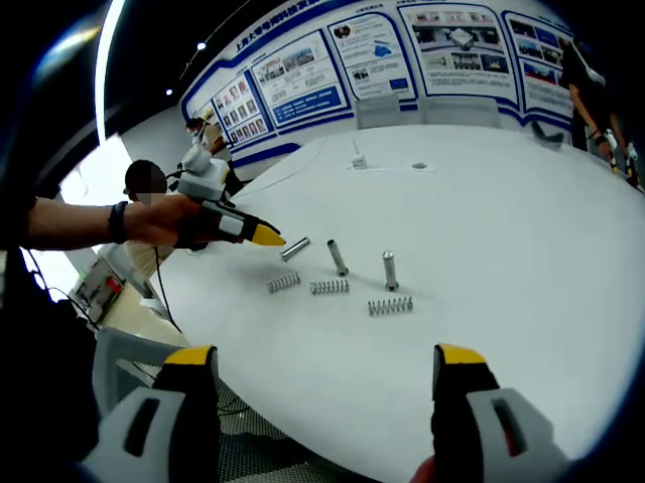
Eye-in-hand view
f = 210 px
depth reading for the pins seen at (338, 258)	11 inches.
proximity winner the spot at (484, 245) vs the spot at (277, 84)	The spot at (484, 245).
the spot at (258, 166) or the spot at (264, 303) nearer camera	The spot at (264, 303).
